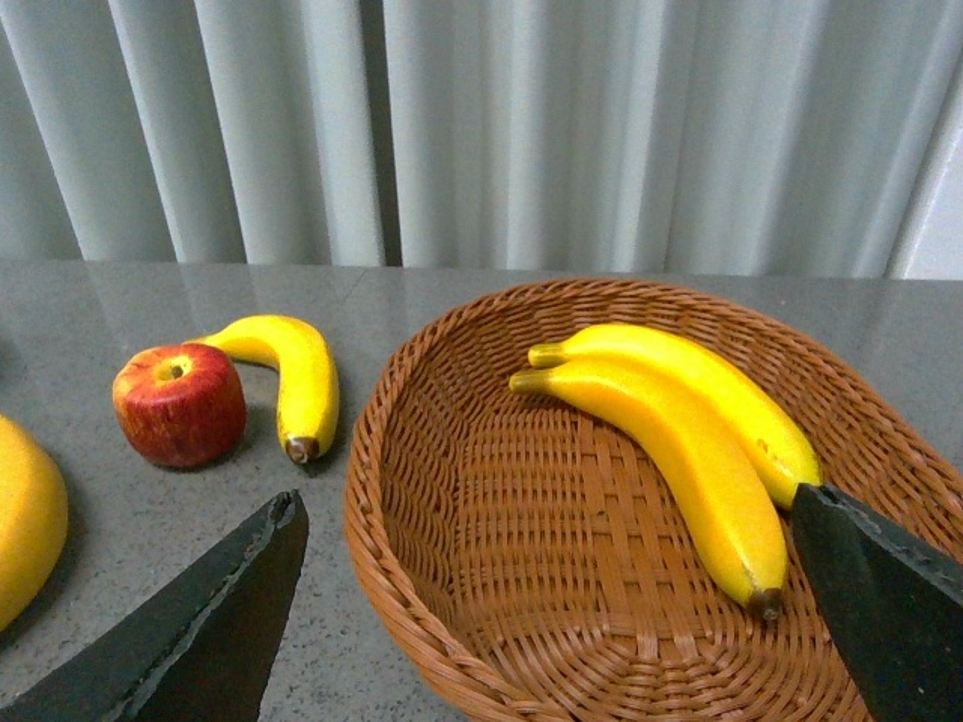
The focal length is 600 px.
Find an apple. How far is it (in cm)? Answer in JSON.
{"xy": [178, 397], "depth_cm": 33.1}
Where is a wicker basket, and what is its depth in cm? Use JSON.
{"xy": [527, 563], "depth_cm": 28.0}
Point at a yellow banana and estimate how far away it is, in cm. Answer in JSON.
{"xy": [32, 482], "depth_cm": 29.6}
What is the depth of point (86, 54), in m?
0.586
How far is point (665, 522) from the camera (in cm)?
30.0
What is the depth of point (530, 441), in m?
0.361
